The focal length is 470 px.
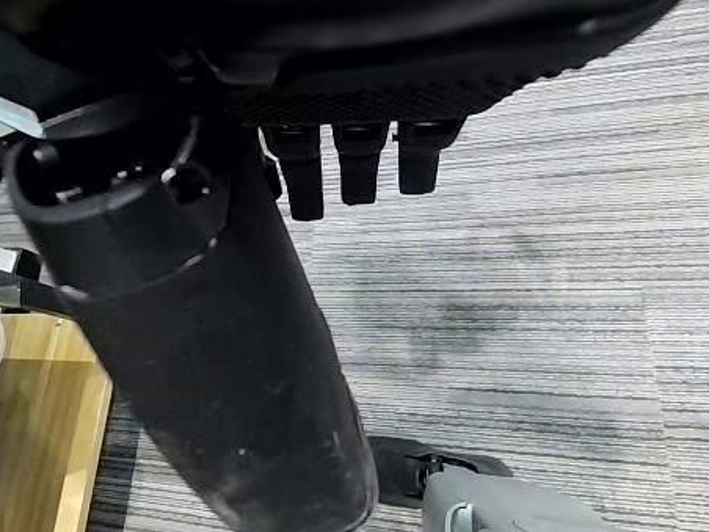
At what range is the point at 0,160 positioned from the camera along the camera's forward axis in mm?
856

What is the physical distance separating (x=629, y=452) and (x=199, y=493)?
0.533 meters

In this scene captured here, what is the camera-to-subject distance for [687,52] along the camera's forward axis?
2.094ft

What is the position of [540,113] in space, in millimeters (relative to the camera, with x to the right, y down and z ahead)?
(245, -205, 654)

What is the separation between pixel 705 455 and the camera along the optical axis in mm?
505

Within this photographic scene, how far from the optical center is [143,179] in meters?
0.060

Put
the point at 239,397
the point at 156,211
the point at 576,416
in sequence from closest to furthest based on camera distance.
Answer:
the point at 156,211 < the point at 239,397 < the point at 576,416

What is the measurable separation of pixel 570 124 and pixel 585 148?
3.9 centimetres

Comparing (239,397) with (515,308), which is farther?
(515,308)

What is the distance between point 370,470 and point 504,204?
0.543 metres

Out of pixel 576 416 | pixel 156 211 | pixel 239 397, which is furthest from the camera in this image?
pixel 576 416

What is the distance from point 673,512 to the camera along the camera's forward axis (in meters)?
0.496

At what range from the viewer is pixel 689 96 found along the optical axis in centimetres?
61.9

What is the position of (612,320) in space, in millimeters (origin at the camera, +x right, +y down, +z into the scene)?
(281, 59, 559)

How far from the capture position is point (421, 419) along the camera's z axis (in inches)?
22.19

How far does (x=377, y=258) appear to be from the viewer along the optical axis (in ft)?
2.080

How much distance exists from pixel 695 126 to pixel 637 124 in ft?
0.196

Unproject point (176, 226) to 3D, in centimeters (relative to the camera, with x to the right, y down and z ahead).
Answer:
(-2.5, -0.6, 6.5)

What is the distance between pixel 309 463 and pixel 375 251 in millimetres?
535

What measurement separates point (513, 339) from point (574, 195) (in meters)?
0.196

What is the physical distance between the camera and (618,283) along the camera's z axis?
571 millimetres

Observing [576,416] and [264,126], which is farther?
[576,416]

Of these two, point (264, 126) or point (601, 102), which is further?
point (601, 102)
